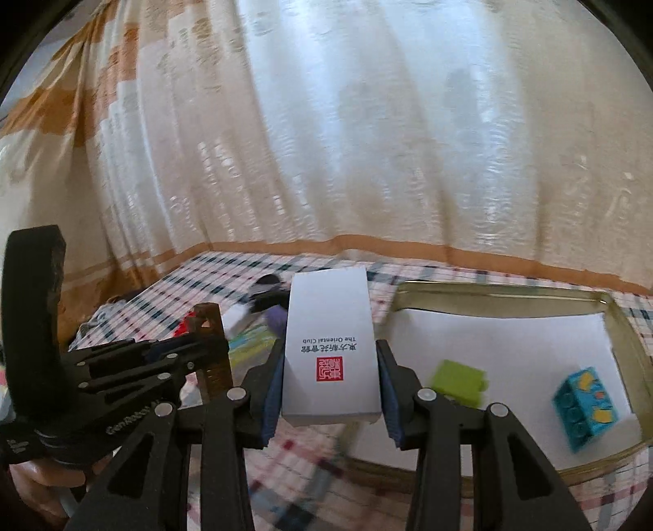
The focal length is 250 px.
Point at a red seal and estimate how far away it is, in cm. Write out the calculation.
Pixel: (330, 369)
Edges: (316, 369), (343, 368)
Size in the image = √((343 - 316)² + (369 - 368)²) = 27 px
Real size ≈ 1.1 cm
Distance from the camera = focal length · real size / size in the image = 250 · 1.1 / 27 = 10.2 cm
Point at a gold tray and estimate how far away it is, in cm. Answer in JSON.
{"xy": [490, 292], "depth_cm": 23.3}
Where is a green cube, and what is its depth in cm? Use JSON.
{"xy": [459, 382], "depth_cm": 15.5}
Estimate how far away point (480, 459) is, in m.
0.054
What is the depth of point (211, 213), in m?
0.571
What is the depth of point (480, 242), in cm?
32.2
